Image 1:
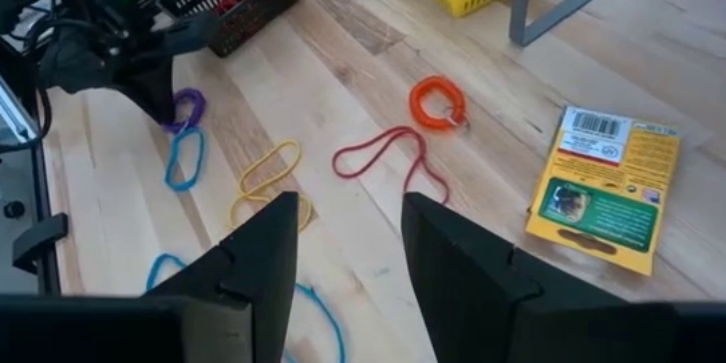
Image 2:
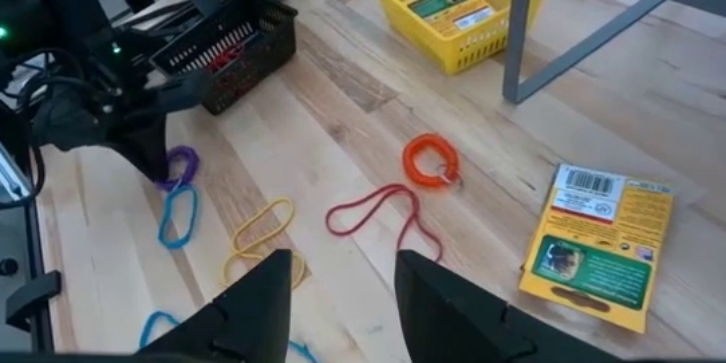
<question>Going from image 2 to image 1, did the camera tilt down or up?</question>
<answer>down</answer>
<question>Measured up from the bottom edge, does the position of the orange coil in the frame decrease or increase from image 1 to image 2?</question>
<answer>decrease</answer>
